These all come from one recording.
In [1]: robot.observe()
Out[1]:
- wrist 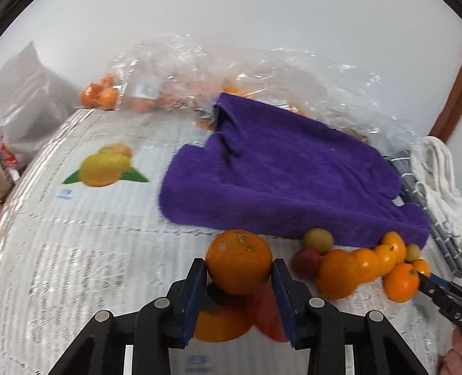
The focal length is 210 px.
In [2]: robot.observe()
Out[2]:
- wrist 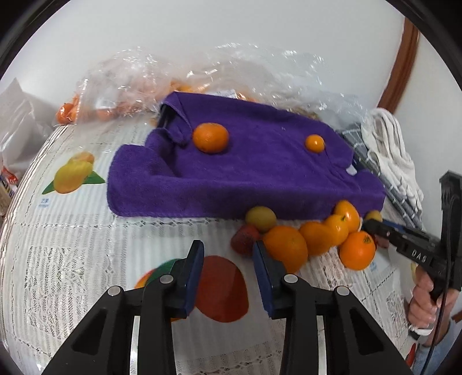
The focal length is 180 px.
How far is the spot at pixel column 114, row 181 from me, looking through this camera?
roughly 11.6 centimeters
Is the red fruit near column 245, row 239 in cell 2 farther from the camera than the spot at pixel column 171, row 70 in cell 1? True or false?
false
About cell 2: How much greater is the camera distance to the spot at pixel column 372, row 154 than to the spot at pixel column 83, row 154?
roughly 13.2 centimeters
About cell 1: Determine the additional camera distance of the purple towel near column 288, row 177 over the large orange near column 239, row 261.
roughly 12.3 centimeters
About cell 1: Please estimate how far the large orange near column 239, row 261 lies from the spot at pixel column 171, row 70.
roughly 26.5 centimeters
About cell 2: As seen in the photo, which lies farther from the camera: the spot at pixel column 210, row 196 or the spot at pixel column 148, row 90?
the spot at pixel column 148, row 90
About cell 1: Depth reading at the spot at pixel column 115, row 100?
roughly 24.2 centimeters
